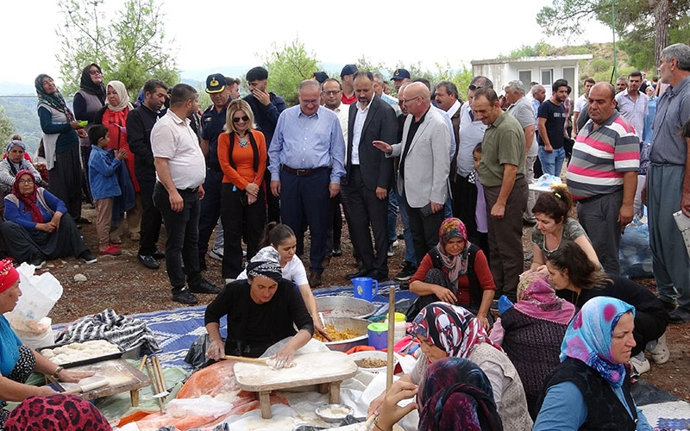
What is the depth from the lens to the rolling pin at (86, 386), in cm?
343.4
